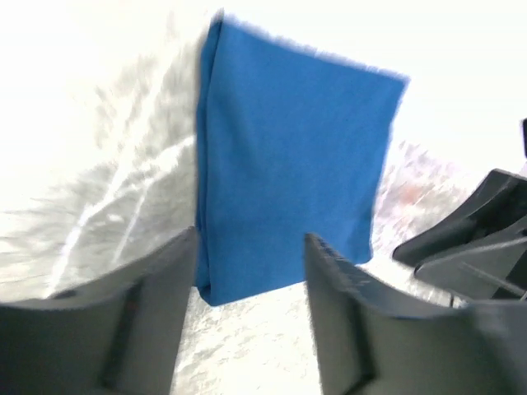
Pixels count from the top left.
**Question:** How far does the blue cloth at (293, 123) sit from the gripper fingertips?
**Answer:** Around 6.0 inches.

